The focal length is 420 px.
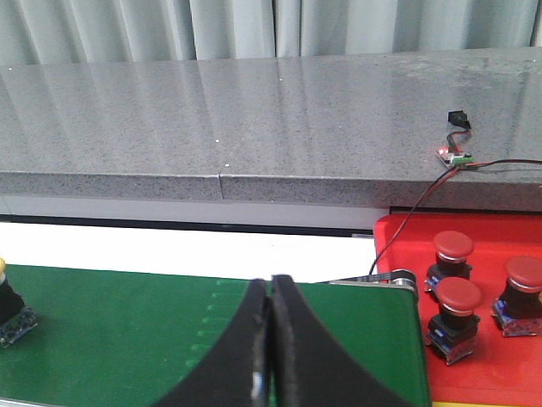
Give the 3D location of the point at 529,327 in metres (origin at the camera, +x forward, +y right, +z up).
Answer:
(0.407, 0.243, -0.116)

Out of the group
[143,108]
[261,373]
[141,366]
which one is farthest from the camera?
[143,108]

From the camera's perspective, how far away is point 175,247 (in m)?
0.58

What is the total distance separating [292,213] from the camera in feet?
1.89

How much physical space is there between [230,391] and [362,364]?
11.40 inches

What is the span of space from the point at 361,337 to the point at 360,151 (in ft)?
0.96

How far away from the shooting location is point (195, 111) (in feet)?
2.51

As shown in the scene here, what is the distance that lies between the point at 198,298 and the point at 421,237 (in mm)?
299

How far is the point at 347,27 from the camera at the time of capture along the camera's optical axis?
1.04 metres

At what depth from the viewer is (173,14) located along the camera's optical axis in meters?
1.05

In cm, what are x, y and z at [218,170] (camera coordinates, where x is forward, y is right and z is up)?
(55.9, -6.9, 4.3)

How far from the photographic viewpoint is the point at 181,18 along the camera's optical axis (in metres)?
1.07

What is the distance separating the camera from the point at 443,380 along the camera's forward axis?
38.5 cm

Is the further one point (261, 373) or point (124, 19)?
point (124, 19)

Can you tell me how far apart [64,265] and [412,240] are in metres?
0.46

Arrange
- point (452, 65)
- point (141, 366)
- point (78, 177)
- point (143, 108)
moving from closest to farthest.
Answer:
point (141, 366) < point (78, 177) < point (143, 108) < point (452, 65)

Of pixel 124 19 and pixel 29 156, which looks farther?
pixel 124 19

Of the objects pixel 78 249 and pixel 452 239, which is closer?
pixel 452 239

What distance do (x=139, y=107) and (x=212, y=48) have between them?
15.10 inches

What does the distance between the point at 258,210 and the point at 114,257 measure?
205 mm

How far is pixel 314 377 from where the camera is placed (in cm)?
6.9

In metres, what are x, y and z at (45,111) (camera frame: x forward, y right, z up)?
(0.824, -0.440, 0.179)

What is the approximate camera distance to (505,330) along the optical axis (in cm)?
41.1
